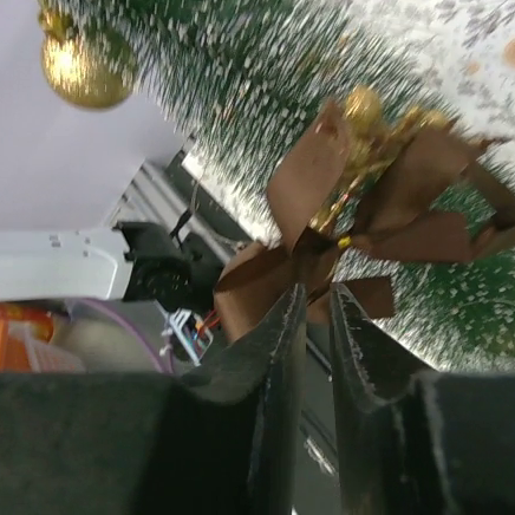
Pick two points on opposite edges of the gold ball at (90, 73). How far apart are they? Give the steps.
Real size: about 3.8 cm
Edges: (42, 61), (132, 84)
Apparent size = sqrt((132 - 42)^2 + (84 - 61)^2) = 93 px
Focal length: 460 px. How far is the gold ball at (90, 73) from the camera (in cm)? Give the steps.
Distance from the camera = focal length * real size / apparent size = 460 * 3.8 / 93 = 18.8 cm
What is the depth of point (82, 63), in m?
0.183
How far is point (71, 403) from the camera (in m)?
0.032
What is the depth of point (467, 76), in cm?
48.3
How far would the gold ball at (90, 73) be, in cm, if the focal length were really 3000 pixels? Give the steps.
Distance from the camera = focal length * real size / apparent size = 3000 * 3.8 / 93 = 122.6 cm
